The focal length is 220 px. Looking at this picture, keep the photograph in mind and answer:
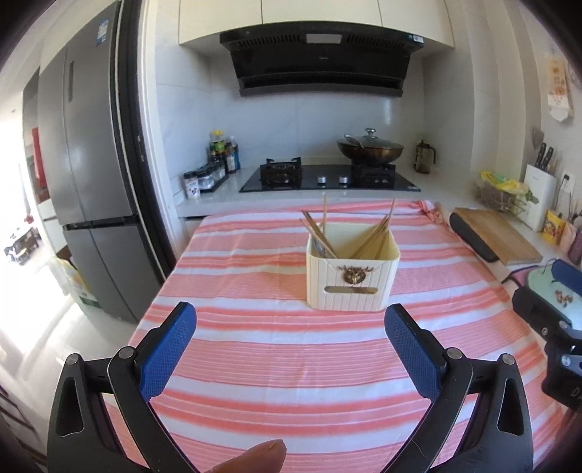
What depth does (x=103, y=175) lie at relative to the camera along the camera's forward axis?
2.219ft

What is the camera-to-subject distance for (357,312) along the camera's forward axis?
0.399 metres

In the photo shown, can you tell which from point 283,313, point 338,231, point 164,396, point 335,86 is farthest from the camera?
point 335,86

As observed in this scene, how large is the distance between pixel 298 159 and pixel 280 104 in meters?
0.361

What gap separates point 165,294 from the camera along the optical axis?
46.2 cm

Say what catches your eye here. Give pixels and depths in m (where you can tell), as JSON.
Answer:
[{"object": "lidded wok", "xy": [369, 147], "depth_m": 0.801}, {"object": "pink-and-white striped cloth", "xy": [276, 364], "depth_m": 0.316}, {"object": "gas hob", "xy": [327, 178], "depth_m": 0.948}, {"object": "grey refrigerator", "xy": [91, 163]}, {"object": "cream ribbed utensil holder", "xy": [351, 280], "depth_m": 0.358}]

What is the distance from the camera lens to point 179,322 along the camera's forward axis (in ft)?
0.294

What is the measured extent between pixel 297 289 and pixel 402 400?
11.83 inches

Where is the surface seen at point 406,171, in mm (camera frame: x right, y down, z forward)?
(650, -387, 1088)

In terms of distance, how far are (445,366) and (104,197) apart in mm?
1124

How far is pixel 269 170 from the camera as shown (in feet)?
3.151

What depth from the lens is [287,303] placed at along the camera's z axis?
1.417 feet

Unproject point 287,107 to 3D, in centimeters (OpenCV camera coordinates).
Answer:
(-0.7, -73.8, 108.9)

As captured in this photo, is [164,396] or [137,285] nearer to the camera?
[164,396]

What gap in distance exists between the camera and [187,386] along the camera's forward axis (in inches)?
10.80

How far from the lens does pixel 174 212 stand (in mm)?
794

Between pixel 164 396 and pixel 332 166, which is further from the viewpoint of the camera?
pixel 332 166

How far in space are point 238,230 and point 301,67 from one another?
848mm
